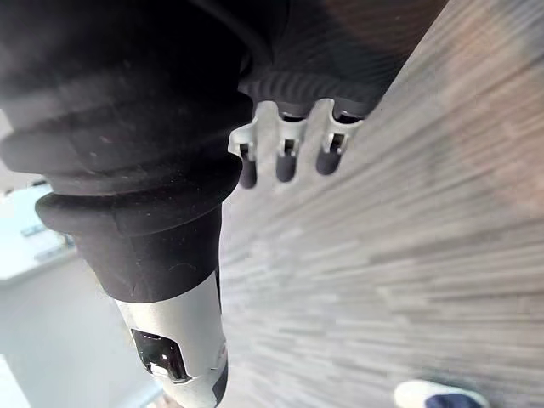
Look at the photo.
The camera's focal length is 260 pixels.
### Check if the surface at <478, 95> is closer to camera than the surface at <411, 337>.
yep

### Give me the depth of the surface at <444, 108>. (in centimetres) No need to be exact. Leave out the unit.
50

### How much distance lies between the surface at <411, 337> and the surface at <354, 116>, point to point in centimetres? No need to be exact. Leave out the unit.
85

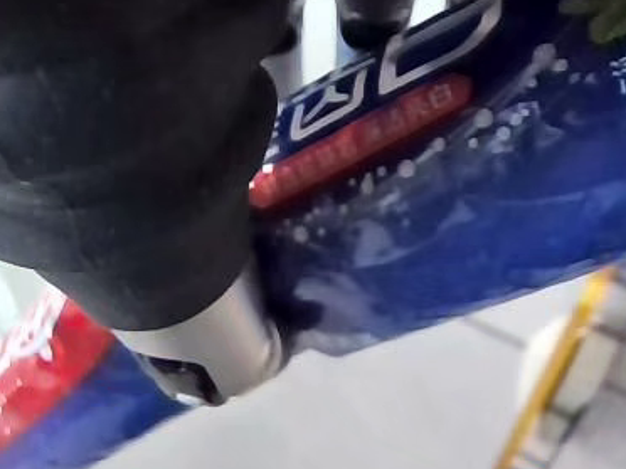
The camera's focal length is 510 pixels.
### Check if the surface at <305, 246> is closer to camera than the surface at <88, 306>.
nope

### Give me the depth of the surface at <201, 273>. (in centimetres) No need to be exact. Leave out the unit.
9

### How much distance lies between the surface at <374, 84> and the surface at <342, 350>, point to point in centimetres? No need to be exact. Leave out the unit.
7

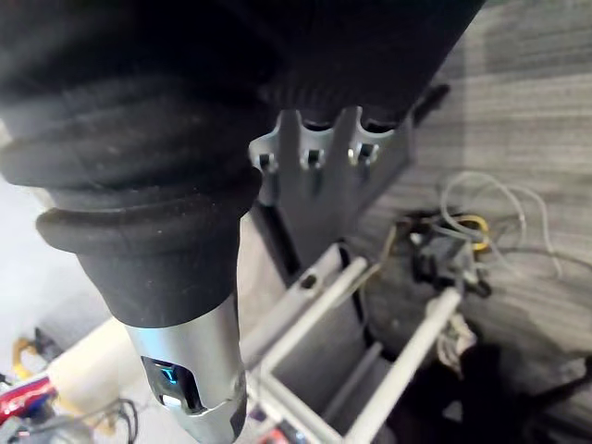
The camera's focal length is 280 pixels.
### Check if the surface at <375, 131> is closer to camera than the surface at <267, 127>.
nope

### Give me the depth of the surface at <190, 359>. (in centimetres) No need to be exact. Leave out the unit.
9

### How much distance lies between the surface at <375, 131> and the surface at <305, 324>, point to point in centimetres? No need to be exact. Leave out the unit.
106

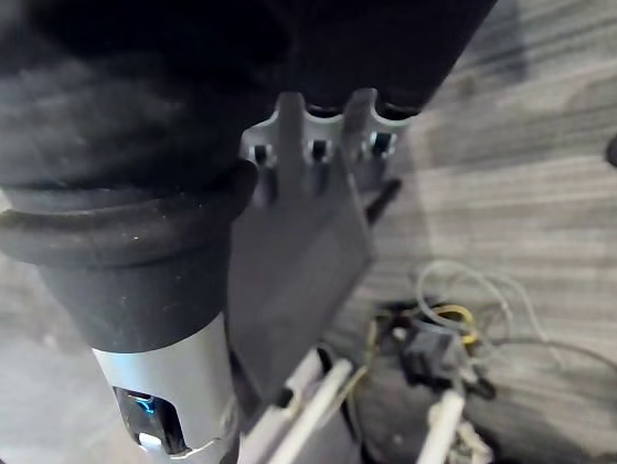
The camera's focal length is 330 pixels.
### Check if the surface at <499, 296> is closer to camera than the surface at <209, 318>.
nope

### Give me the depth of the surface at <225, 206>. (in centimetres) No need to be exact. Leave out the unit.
7

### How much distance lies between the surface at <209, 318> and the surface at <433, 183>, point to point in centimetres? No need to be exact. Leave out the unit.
72

